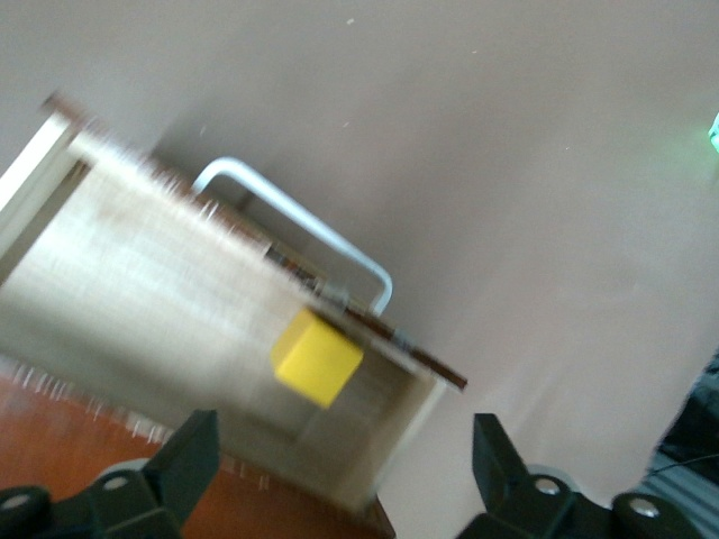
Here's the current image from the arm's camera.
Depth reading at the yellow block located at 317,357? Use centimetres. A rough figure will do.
34
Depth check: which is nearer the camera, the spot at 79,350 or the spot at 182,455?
spot at 182,455
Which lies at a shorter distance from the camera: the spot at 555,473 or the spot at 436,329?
spot at 436,329
